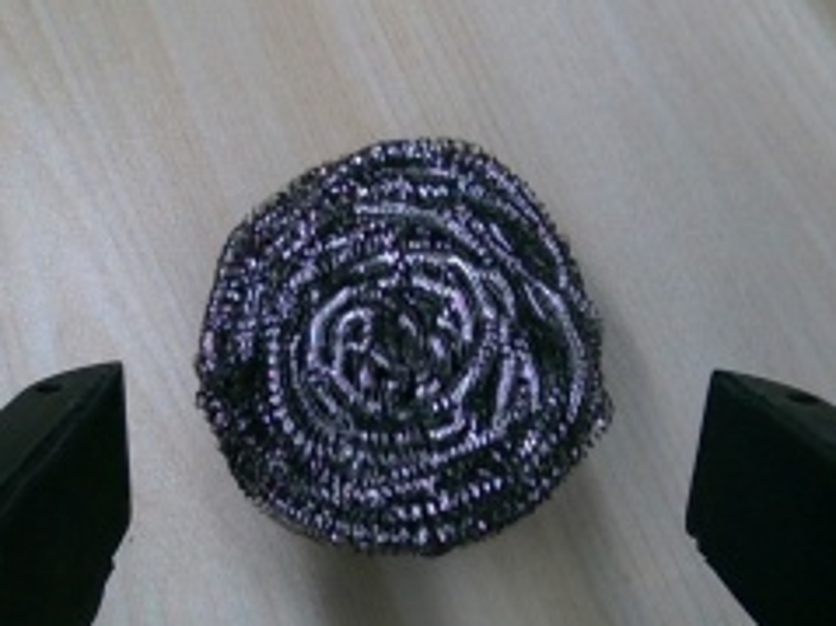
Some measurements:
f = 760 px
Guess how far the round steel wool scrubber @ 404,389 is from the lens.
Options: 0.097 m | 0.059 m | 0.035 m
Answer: 0.097 m
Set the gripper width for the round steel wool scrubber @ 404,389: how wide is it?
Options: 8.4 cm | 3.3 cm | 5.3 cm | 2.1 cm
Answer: 5.3 cm
